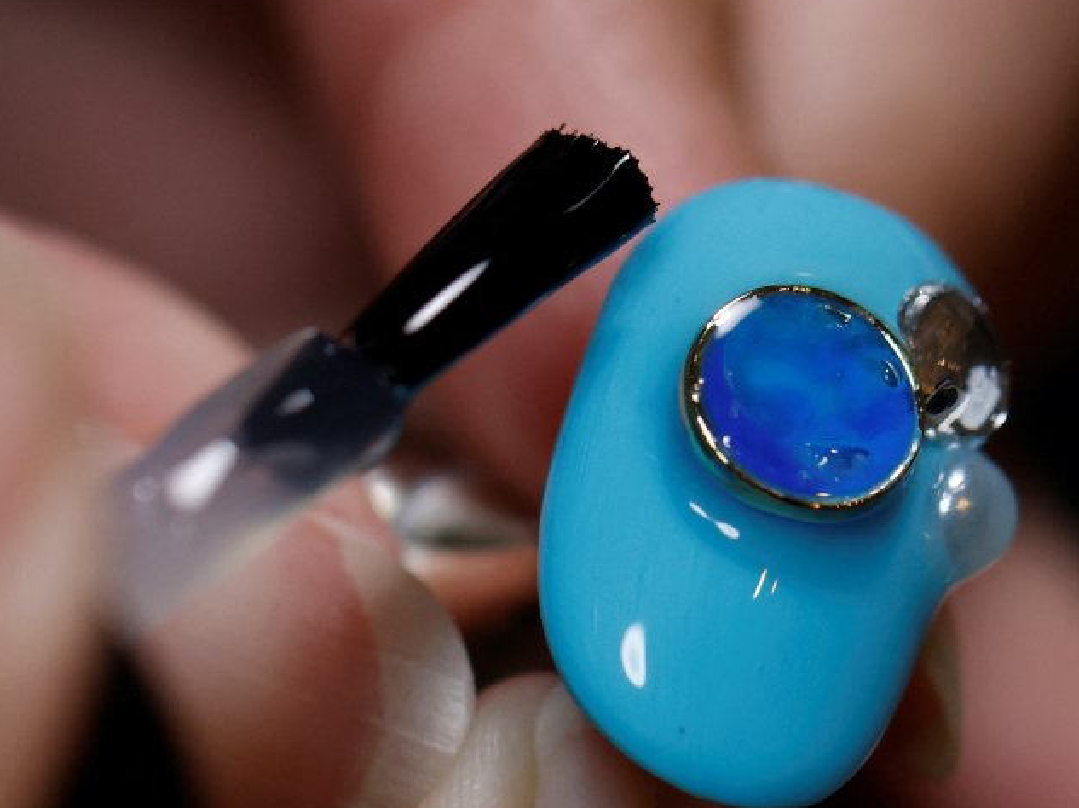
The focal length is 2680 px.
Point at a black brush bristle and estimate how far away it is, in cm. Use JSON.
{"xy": [503, 254], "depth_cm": 7.3}
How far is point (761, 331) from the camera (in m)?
0.074
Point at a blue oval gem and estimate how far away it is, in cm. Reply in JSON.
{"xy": [803, 398], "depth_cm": 7.3}
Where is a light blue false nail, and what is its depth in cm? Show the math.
Position in the image: (767, 488)
Endpoints: (703, 793), (839, 195)
Apparent span = √((839 - 703)² + (793 - 195)²) = 613 px
Actual span ≈ 1.7 cm
Depth = focal length × actual span / apparent span = 2680 × 1.7 / 613 = 7.4 cm
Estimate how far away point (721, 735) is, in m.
0.074
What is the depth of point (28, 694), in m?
0.062
